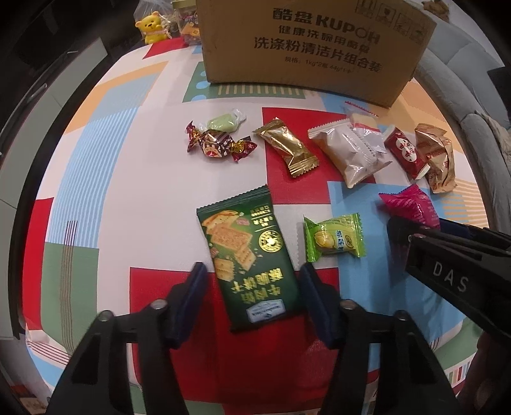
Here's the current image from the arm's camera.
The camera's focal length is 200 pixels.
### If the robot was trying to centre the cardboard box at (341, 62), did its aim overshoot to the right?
no

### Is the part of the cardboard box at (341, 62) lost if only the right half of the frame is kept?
no

